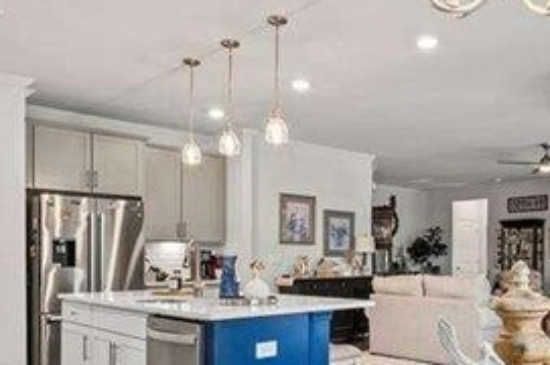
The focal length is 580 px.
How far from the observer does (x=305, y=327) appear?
3.41m

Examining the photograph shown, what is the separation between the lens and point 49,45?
4.76 metres

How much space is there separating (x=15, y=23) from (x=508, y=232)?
9.18 meters

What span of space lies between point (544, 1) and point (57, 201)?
447cm

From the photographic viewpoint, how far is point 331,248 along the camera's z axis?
26.6ft

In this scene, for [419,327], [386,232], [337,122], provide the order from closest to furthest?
[419,327] → [337,122] → [386,232]

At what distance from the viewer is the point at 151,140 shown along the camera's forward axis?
285 inches

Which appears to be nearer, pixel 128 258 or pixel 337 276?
pixel 128 258

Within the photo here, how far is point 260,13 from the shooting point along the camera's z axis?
153 inches

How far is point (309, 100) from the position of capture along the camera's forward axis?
5912 mm

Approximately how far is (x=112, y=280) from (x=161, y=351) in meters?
2.77

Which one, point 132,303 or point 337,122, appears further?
point 337,122

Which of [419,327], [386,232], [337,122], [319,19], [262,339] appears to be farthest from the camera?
[386,232]

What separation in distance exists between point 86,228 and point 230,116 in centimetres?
187

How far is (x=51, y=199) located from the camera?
19.1ft

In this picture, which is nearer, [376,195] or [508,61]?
[508,61]

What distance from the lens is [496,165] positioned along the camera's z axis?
29.8 ft

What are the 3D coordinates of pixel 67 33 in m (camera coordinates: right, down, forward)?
(-1.30, -0.95, 4.48)

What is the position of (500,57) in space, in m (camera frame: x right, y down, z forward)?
(1.72, -0.96, 4.32)

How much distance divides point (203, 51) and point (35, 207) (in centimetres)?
226

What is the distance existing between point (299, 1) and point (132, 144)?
3.42 m

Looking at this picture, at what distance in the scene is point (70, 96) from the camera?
6.16 metres

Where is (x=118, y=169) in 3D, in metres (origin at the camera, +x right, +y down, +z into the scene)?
(-1.48, -0.09, 6.46)
